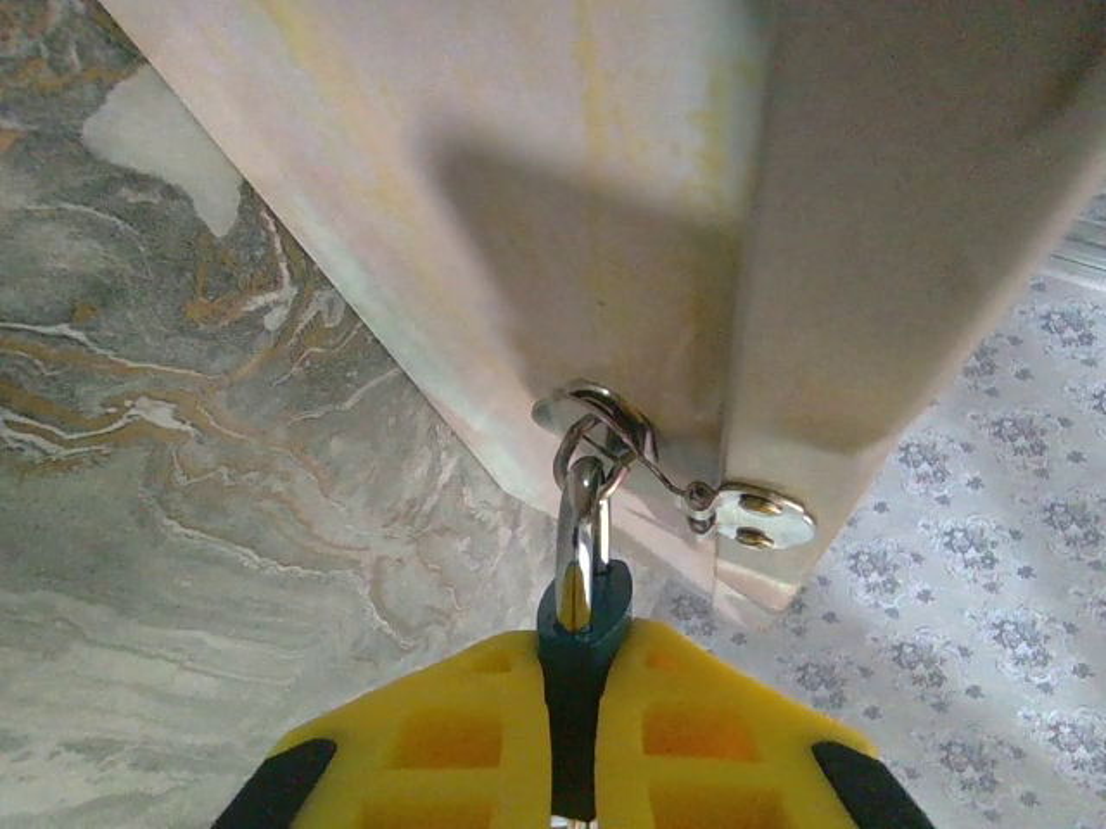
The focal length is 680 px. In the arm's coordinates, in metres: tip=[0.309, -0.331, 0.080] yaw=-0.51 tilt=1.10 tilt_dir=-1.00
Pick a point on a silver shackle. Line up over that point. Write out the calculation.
Silver shackle: at (584, 510)
Where the gripper would land: (245, 482)
Error right in the picture ≈ 0.012 m
Error up in the picture ≈ 0.020 m (measured in the arm's xy plane; from this camera angle, the point appears below the landing spot)
Picture right, in the arm's axes = (cos(yaw), sin(yaw)) = (cos(-0.51), sin(-0.51)) = (0.873, -0.488)
Picture up, in the arm's axes = (-sin(yaw), cos(yaw)) = (0.488, 0.873)
Move = error right · picture right + error up · picture up = 0.012 · (0.873, -0.488) + 0.020 · (0.488, 0.873) = (0.020, 0.012) m
Goal = tip + move = (0.309, -0.331) + (0.020, 0.012) = (0.329, -0.319) m
Length of the move = √(0.020² + 0.012²) = 0.023 m
Already lined up (within 0.02 m)? 0.023 ≥ 0.02, so no
